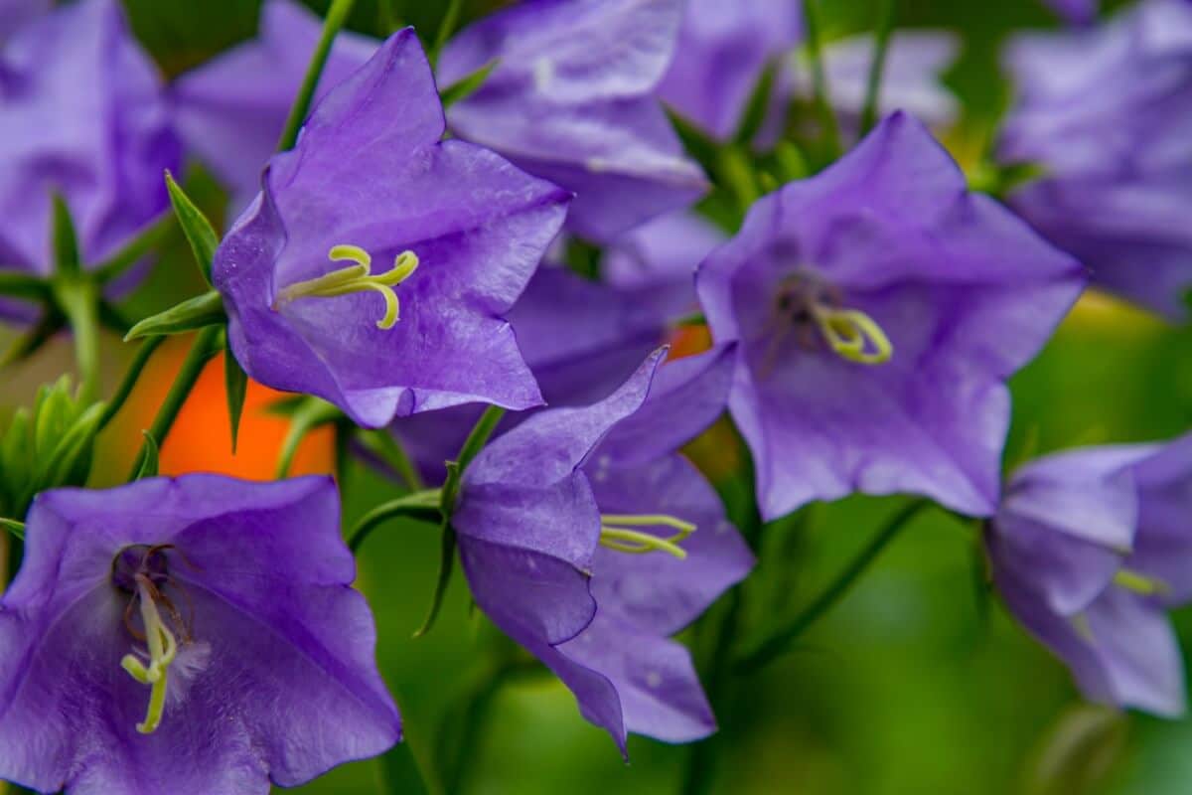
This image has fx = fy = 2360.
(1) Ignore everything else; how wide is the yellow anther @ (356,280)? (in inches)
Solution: 0.3
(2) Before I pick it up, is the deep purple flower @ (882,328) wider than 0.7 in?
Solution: Yes
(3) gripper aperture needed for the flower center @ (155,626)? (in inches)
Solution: 0.2
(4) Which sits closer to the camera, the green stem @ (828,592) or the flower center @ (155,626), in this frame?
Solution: flower center
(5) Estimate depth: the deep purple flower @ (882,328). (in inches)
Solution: 11.1
